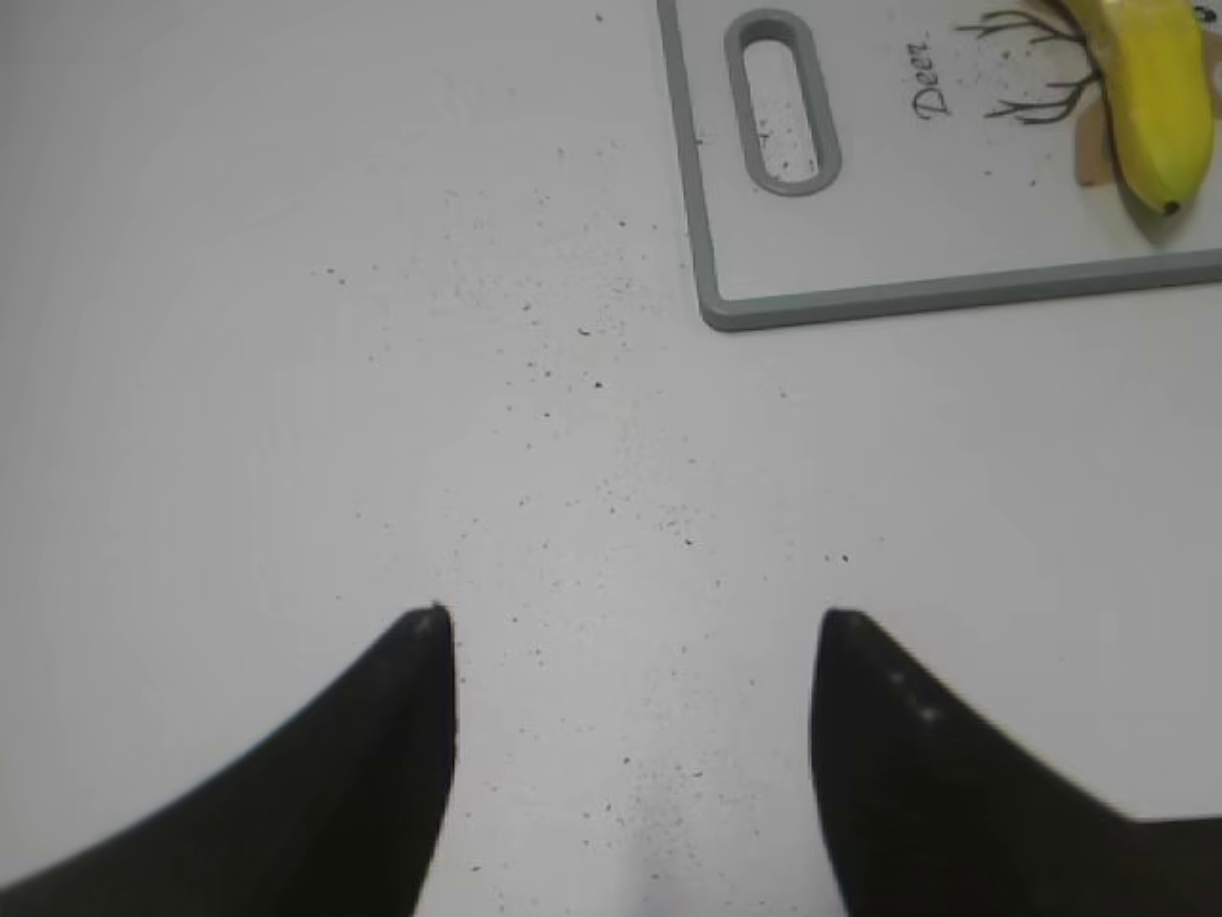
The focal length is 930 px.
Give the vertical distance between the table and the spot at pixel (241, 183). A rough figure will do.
approx. 0 cm

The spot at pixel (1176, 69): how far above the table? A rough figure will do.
approx. 4 cm

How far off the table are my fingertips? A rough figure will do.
approx. 20 cm

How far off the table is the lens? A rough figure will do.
approx. 32 cm

